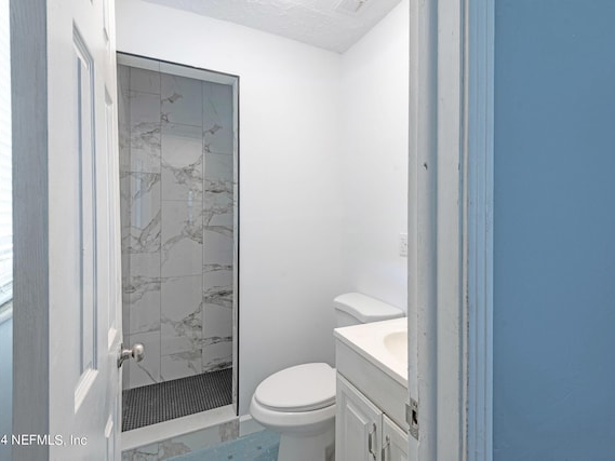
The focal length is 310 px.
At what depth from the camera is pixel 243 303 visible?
186cm

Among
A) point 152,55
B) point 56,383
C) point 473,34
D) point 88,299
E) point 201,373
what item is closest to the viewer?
point 56,383

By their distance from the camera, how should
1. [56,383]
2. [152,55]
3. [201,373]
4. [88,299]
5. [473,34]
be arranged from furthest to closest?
[201,373], [152,55], [88,299], [473,34], [56,383]

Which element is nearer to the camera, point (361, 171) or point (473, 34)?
point (473, 34)

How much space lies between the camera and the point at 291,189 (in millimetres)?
1999

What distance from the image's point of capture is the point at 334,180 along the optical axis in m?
2.14

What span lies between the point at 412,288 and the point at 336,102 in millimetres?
1831

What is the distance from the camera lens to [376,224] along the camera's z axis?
70.4 inches

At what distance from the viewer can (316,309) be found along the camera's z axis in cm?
208

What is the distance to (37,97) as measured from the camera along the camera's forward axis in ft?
1.18

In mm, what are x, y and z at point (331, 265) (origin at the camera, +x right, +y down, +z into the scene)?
(166, 240, 2126)

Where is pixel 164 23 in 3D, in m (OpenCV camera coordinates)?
(-0.76, -1.10, 1.65)

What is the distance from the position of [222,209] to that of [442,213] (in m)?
2.25

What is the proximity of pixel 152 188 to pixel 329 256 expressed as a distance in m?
1.42

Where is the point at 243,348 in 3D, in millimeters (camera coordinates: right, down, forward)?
(-382, 710, 1859)

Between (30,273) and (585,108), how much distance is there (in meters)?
0.92

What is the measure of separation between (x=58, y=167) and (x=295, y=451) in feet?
5.03

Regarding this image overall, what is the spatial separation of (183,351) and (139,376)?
0.32m

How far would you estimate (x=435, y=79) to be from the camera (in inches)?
20.3

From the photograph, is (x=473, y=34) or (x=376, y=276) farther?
(x=376, y=276)

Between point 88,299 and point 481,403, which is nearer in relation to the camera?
point 481,403

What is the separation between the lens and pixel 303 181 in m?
2.04

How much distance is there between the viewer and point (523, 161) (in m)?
0.52
